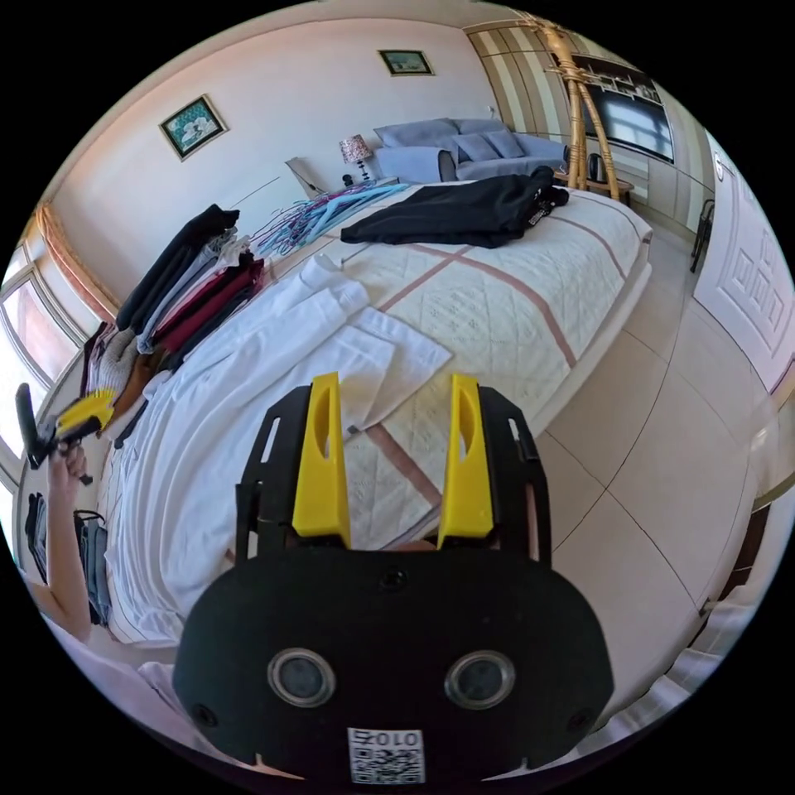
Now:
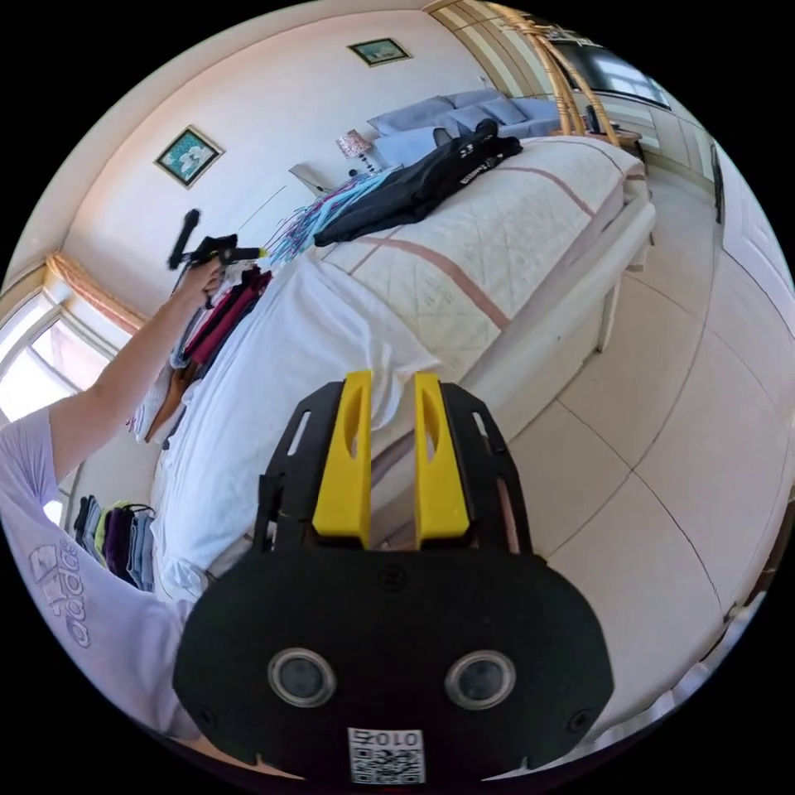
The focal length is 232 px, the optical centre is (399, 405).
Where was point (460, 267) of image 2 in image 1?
[550, 307]
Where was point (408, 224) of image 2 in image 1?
[480, 246]
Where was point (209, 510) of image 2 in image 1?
[211, 551]
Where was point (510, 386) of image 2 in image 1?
[554, 414]
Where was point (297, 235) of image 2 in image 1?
[297, 228]
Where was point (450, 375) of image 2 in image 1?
[536, 404]
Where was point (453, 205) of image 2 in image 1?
[527, 243]
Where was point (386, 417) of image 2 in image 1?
hidden
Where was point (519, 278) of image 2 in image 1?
[584, 326]
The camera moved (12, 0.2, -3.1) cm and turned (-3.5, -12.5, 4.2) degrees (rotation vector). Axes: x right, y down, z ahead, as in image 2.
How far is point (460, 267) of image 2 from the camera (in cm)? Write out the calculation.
Same point in image 1: (550, 307)
Lens distortion: too large to triangulate
Estimated depth ~ 17.5 cm
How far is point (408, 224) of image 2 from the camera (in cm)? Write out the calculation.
Same point in image 1: (480, 246)
Lens distortion: too large to triangulate
Estimated depth ~ 22.6 cm
